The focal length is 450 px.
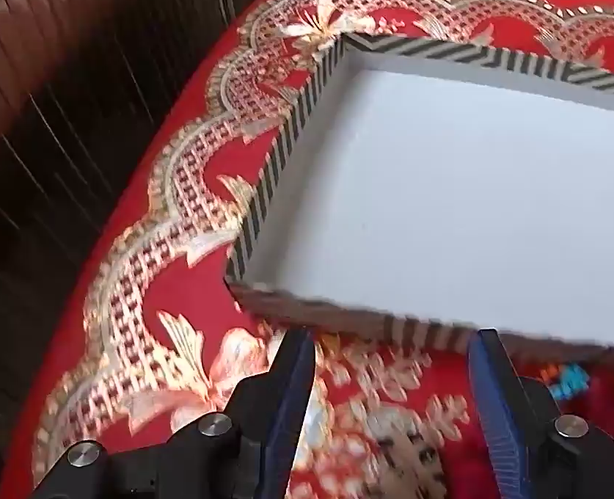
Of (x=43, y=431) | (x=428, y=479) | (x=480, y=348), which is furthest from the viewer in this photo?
(x=43, y=431)

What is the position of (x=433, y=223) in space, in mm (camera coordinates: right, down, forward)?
(74, -15, 256)

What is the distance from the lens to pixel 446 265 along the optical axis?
0.240 meters

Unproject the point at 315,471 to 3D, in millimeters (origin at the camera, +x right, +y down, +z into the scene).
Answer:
(0, 103, 193)

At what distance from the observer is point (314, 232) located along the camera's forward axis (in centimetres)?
26.4

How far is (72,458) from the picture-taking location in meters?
0.072

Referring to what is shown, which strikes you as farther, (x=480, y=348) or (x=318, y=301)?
(x=318, y=301)

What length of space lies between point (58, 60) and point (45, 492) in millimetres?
405

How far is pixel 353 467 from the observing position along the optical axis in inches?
7.54

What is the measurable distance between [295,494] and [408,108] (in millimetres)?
262

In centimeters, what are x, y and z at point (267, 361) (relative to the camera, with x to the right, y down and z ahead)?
(-2.1, 5.7, 22.8)

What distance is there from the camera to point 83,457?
0.072 meters

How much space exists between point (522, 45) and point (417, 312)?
0.266 metres

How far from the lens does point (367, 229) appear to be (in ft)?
0.856

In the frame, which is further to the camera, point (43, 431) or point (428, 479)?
point (43, 431)

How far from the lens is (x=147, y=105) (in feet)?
1.642

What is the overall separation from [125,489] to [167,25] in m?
0.556

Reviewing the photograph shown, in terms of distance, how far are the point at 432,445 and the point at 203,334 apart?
132 mm

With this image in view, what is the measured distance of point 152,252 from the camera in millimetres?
277

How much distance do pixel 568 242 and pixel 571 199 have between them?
35 millimetres

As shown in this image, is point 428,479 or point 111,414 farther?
point 111,414

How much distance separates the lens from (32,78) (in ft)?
1.072

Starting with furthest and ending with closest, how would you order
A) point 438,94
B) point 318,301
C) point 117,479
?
point 438,94 → point 318,301 → point 117,479
